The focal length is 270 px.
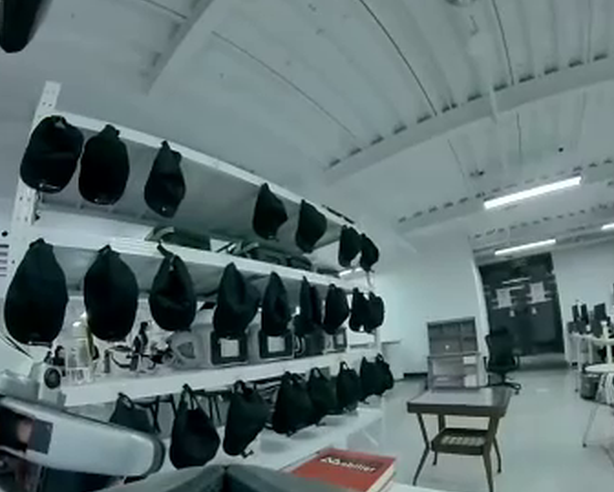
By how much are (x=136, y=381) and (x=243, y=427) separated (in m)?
0.37

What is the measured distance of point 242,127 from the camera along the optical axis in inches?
90.22

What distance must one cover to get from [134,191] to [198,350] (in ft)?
2.41

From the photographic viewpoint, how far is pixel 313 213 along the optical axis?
4.653ft

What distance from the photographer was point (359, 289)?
1.65 metres

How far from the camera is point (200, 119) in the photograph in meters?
2.10

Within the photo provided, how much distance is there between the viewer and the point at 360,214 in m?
4.16

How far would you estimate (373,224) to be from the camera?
4.33 m

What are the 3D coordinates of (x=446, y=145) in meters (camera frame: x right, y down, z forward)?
(1.451, -1.068, 2.914)

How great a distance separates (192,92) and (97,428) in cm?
224.2

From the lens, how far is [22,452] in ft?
0.23

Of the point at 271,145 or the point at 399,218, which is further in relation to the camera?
the point at 399,218

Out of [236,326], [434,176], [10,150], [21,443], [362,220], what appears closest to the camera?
[21,443]

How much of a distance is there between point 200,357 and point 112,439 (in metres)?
0.90

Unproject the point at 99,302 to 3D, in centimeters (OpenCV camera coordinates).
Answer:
(-47.6, 11.0, 51.4)

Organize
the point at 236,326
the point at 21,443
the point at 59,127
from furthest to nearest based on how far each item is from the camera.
1. the point at 236,326
2. the point at 59,127
3. the point at 21,443

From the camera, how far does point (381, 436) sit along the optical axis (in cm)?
161.1

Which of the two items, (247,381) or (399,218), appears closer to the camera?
(247,381)

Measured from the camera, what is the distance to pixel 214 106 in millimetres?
2033

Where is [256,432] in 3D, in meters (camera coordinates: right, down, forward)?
(-0.138, 0.592, 0.742)

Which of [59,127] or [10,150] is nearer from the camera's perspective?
[59,127]

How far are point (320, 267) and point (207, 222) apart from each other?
2.574 ft

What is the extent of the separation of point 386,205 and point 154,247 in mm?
3660
